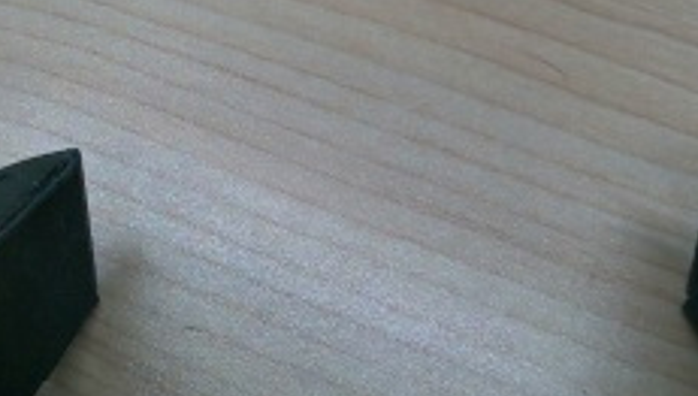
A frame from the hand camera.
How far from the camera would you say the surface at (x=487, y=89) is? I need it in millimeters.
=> roughly 114 millimeters
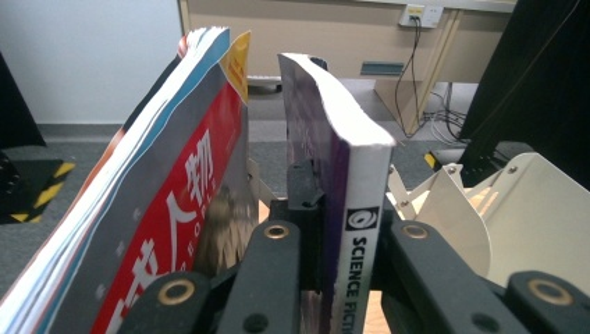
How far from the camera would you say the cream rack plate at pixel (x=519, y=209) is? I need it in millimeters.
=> roughly 319 millimeters
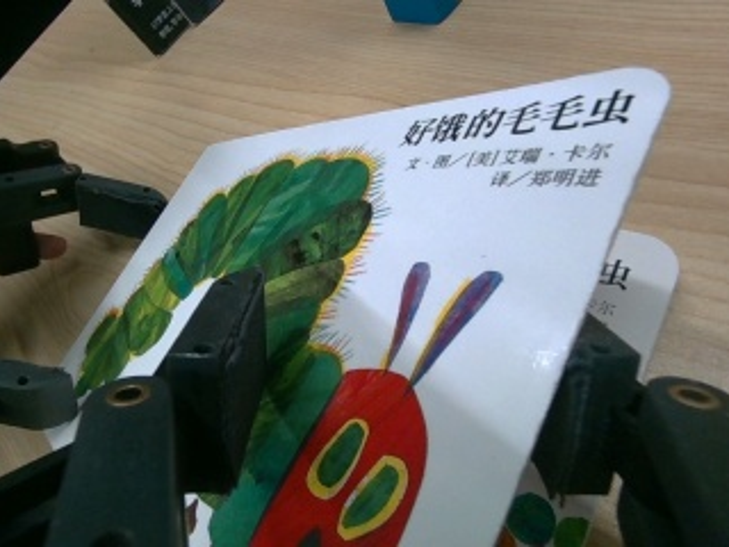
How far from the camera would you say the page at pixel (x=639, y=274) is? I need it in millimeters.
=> roughly 135 millimeters
